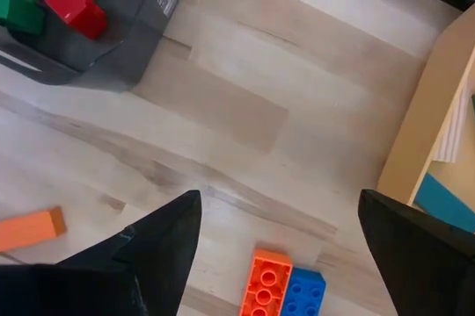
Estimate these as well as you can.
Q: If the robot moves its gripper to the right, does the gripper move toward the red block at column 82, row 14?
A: no
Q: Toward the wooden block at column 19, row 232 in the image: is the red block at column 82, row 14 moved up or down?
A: down
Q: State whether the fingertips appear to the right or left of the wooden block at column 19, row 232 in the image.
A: right
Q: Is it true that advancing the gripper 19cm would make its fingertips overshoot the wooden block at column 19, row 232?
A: yes
